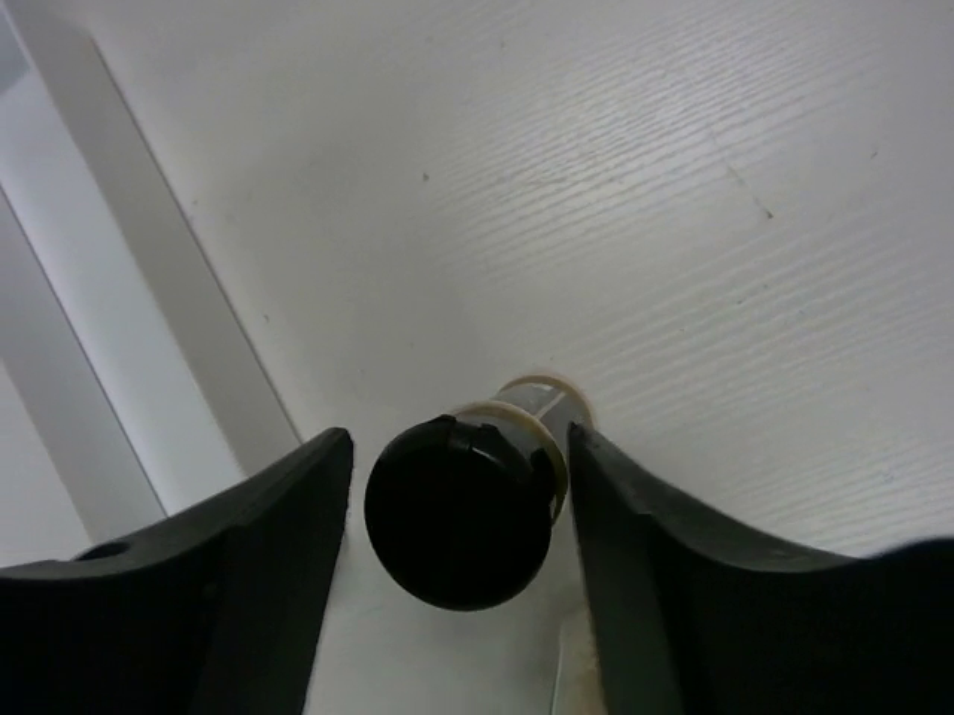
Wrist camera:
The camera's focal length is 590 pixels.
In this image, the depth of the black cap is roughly 120mm.
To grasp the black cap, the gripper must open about 39mm.
